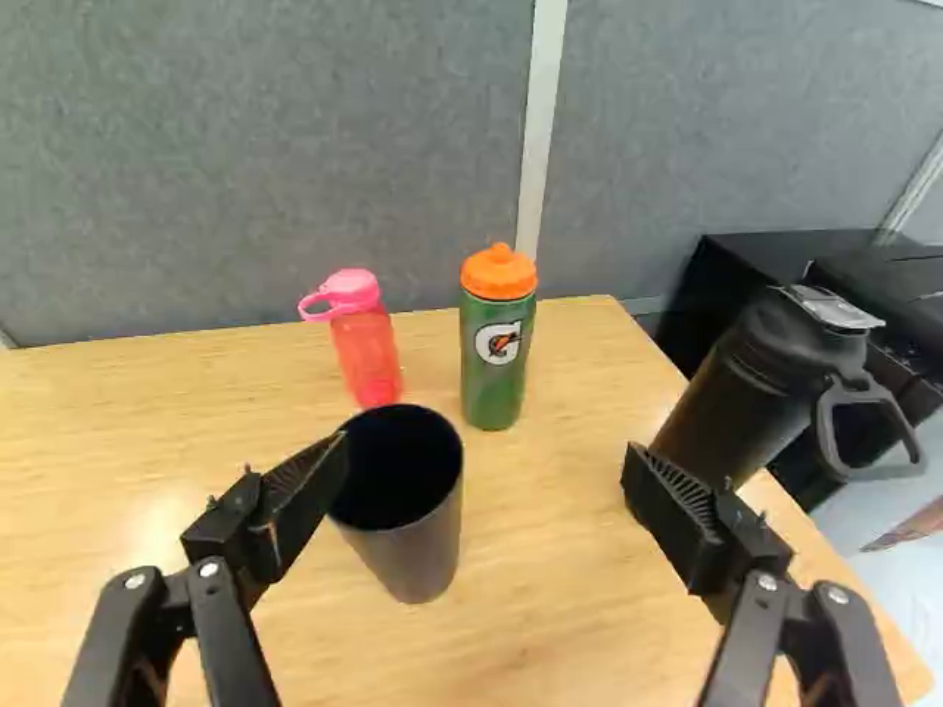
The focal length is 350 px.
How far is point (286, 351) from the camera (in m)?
0.54
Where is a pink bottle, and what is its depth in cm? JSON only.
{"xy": [361, 327], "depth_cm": 37.3}
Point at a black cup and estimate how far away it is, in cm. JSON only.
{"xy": [398, 507], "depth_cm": 30.4}
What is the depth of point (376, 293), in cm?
36.9
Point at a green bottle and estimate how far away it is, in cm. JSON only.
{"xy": [498, 276], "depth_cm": 30.7}
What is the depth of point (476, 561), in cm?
32.5
